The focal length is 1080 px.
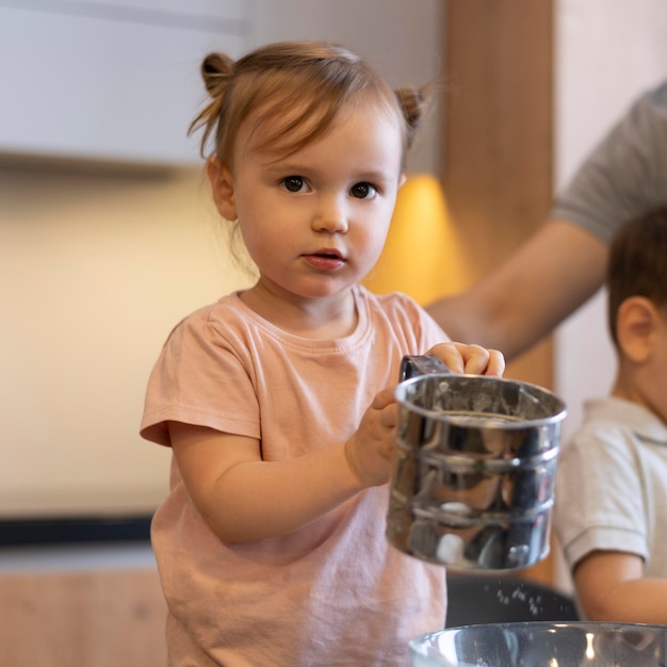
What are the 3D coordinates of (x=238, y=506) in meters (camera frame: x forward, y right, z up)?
(0.65, -0.06, -0.10)

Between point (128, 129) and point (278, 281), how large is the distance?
4.38ft

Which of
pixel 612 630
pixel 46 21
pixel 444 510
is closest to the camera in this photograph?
pixel 444 510

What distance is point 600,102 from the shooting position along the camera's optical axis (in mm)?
1919

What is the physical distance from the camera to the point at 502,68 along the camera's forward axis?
6.64 feet

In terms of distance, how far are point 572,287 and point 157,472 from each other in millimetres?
1188

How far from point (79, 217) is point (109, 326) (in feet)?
0.77

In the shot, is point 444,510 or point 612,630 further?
point 612,630

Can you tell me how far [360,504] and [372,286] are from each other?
155 centimetres

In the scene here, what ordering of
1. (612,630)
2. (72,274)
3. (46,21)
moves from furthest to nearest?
(72,274) → (46,21) → (612,630)

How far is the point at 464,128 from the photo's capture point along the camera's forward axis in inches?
84.7

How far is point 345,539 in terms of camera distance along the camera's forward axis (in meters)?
0.71

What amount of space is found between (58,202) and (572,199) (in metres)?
1.21

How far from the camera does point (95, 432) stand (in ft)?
7.43

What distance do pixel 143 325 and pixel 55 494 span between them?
0.39 metres

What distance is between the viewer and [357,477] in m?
0.60

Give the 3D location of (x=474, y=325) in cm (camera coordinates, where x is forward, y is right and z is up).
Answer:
(134, 17, 1)

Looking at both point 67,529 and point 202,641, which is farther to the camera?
point 67,529

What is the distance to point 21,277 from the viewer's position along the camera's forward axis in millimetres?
2244

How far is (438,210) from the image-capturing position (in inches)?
89.0

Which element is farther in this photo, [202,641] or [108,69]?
[108,69]

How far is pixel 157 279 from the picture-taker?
7.59 feet

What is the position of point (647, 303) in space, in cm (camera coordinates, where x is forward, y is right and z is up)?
(109, 32, 3)
